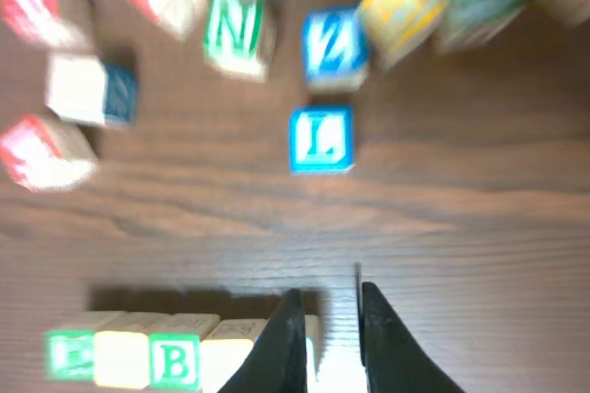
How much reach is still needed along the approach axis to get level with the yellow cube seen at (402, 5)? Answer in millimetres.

134 millimetres

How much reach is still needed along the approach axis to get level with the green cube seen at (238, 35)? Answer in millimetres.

139 millimetres

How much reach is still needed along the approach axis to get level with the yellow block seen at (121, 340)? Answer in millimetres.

80 millimetres

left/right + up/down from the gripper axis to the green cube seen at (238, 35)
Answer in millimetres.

Left 43 millimetres / up 57 millimetres

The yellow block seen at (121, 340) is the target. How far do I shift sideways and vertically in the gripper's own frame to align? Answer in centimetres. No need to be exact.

Left 11 centimetres / down 10 centimetres

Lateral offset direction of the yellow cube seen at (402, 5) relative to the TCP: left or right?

Right

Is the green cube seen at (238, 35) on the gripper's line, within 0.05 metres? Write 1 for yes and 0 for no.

0

